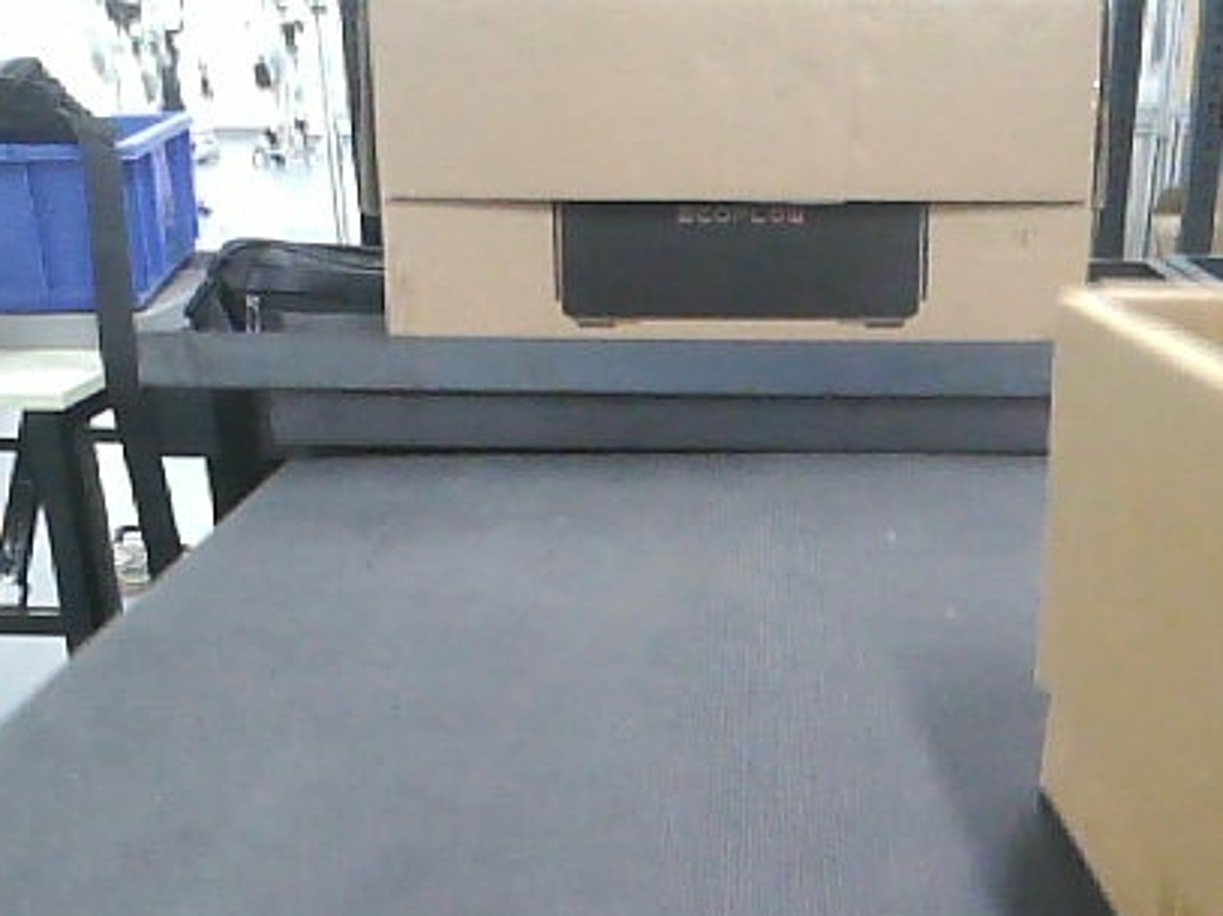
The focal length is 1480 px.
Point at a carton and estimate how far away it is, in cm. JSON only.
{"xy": [623, 160], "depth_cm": 98.2}
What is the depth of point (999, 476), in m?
0.989
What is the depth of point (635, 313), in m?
1.018
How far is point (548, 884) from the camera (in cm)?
53.3
